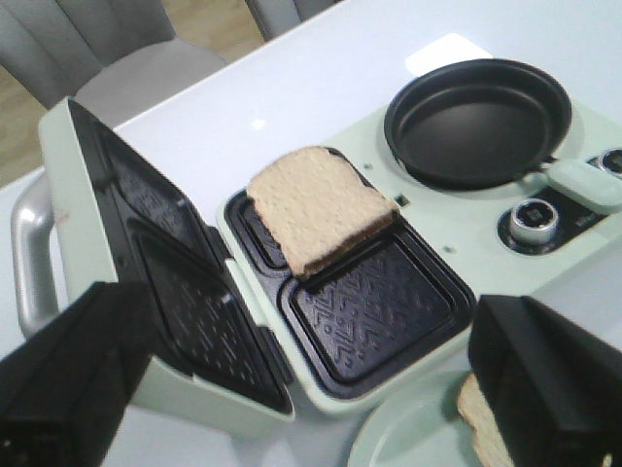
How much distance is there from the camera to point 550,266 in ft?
1.190

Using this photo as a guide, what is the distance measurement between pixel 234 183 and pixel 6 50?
103.2 cm

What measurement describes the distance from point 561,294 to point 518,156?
124 mm

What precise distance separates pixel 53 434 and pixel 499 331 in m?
0.076

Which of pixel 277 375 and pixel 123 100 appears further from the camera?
pixel 123 100

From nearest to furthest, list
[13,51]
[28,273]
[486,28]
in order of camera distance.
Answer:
[28,273], [486,28], [13,51]

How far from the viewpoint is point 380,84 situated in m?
0.636

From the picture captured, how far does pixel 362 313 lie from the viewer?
14.96 inches

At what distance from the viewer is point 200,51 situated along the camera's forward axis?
1421 mm

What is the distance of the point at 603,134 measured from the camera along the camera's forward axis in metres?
0.425

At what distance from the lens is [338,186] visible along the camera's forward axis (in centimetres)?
44.4

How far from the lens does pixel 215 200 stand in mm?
581

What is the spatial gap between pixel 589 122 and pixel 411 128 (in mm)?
158

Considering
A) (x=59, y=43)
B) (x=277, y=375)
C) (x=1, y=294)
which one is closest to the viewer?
(x=277, y=375)

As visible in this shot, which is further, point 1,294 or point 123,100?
point 123,100

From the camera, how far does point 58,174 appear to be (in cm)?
28.7

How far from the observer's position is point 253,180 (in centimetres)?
47.8

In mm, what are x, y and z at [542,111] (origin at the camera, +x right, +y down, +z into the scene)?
(218, -95, 455)

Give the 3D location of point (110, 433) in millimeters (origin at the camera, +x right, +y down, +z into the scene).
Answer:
(-35, 38, 83)

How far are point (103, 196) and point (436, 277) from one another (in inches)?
9.83

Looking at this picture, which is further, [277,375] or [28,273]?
[277,375]

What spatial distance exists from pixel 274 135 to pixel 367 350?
34.8 cm

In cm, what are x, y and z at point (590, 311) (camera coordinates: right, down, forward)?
(22.7, 8.1, 39.2)
